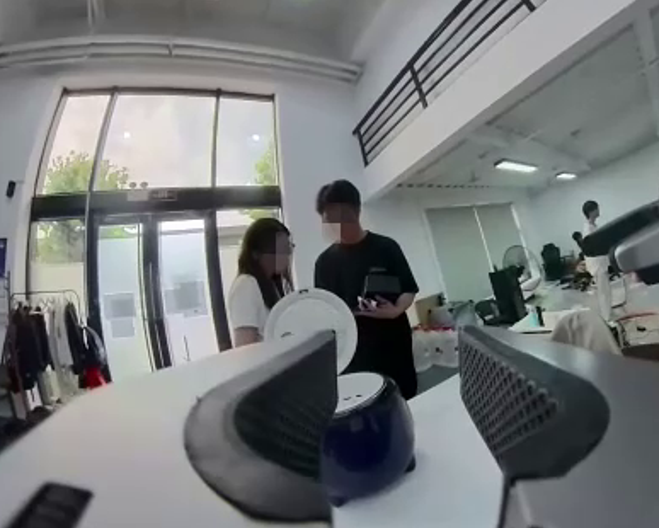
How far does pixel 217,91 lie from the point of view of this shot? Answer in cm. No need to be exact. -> 353 cm
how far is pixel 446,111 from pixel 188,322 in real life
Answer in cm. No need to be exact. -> 373 cm
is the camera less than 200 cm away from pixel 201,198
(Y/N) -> N
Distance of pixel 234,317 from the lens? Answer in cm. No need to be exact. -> 104 cm
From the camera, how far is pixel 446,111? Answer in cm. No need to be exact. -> 198 cm
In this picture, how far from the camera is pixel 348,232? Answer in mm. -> 1294 mm
